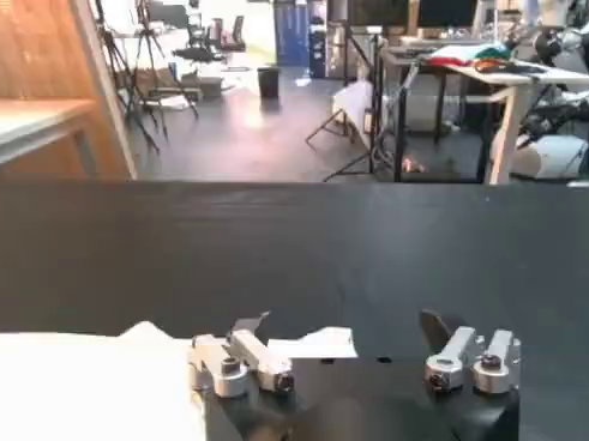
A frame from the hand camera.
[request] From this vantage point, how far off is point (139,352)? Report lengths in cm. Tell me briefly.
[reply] Seen from the camera, point (139,352) lies at a depth of 29.4 cm.
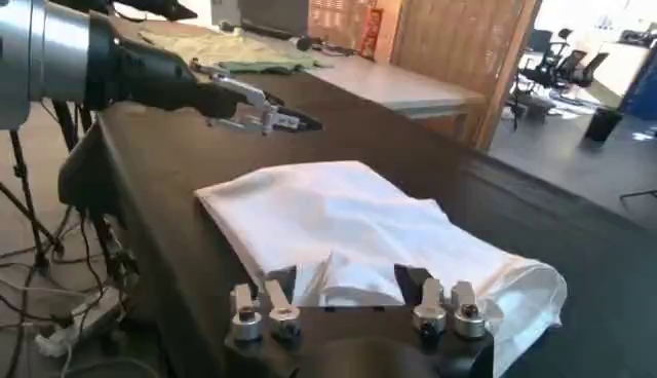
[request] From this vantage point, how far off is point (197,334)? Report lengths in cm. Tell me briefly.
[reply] Seen from the camera, point (197,334) lies at a depth of 22.5 cm.
